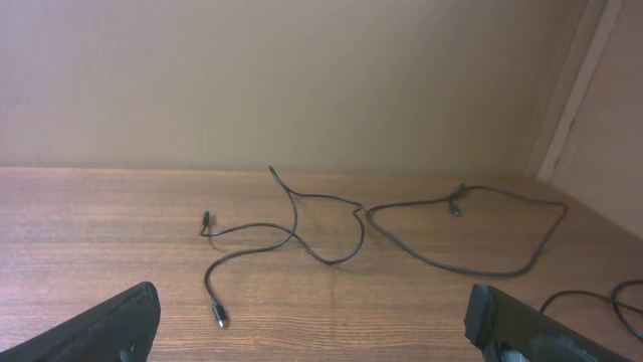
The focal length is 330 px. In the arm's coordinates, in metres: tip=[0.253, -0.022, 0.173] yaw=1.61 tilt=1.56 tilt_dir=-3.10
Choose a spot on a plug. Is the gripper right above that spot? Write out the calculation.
Plug: pixel (219, 312)
Where the gripper would land: below the image
Gap right in the image ~ -0.086 m
Gap up in the image ~ 0.159 m
Image right, in the arm's axes = (cos(yaw), sin(yaw)) = (cos(1.61), sin(1.61)) = (-0.039, 0.999)
Image up, in the arm's axes = (-sin(yaw), cos(yaw)) = (-0.999, -0.039)
Move = gap right * image right + gap up * image up = -0.086 * (-0.039, 0.999) + 0.159 * (-0.999, -0.039) = (-0.155, -0.092) m
New position = tip + move = (0.253, -0.022) + (-0.155, -0.092) = (0.098, -0.114) m
Distance to move = sqrt((-0.155)**2 + (-0.092)**2) = 0.180 m
Lined up (within 0.02 m)? 0.180 >= 0.02, so no
